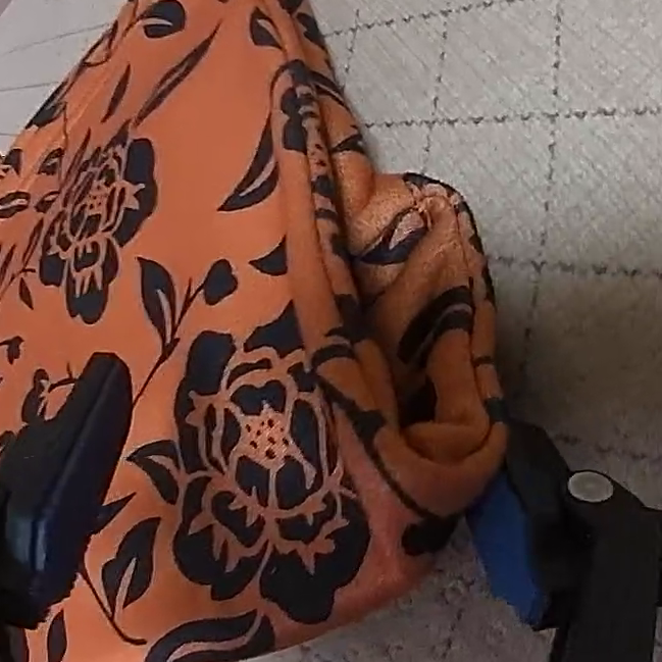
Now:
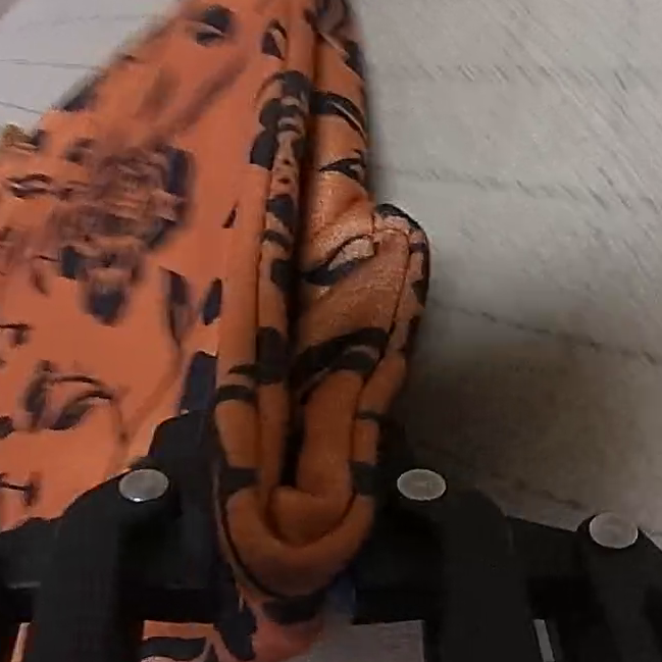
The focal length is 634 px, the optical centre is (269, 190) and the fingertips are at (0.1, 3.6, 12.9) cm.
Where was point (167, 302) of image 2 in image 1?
[142, 289]
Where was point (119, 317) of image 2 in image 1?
[99, 313]
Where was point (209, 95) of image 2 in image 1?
[167, 84]
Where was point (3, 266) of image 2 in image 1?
out of view
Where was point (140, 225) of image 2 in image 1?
[106, 219]
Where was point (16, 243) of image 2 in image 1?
[4, 262]
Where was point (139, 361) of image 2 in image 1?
[127, 352]
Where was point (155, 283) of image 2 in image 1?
[132, 272]
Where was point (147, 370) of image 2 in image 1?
[138, 360]
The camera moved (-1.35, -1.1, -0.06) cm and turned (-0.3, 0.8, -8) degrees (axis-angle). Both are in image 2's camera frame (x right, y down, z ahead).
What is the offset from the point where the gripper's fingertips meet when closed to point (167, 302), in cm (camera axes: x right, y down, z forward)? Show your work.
Same point in image 1: (142, 289)
Lens distortion: small
With the camera's turn undone = (142, 289) rotated by (0.3, -0.8, 8) degrees = (121, 267)
Parallax in x = 121 - 167 = -46 px
Pixels from centre = 121 - 269 = -148 px
Depth = (focal length * move right - pixels from centre * move ahead) / parallax = (634 * (-1.35) - (-148) * (-0.06)) / (-46) = (-855.9 - 8.88) / (-46) = -864.78 / (-46) = 18.8 cm
Right of the camera = (x - centre x) * depth / focal length = (167 - 269) * 18.8 / 634 = -3.0 cm
Down from the camera = (y - centre y) * depth / focal length = (302 - 190) * 18.8 / 634 = 3.3 cm
Offset = (right, down, depth) - fingertips = (-3.0, 3.3, 18.8) - (0.1, 3.6, 12.9) = (-3.1, -0.3, 5.9) cm
Between the fingers? no
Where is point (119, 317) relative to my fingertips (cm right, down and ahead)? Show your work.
Same point in image 1: (99, 313)
Lens distortion: small
With the camera's turn undone = (99, 313) rotated by (0.3, -0.8, 8) degrees = (74, 285)
Parallax in x = 74 - 119 = -45 px
Pixels from centre = 74 - 269 = -195 px
Depth = (focal length * move right - pixels from centre * move ahead) / parallax = (634 * (-1.35) - (-195) * (-0.06)) / (-45) = (-855.9 - 11.7) / (-45) = -867.6 / (-45) = 19.3 cm
Right of the camera ~ -4.7 cm
Down from the camera ~ 4.0 cm
Offset = (right, down, depth) - fingertips = (-4.7, 4.0, 19.3) - (0.1, 3.6, 12.9) = (-4.8, 0.4, 6.4) cm
Between the fingers? no
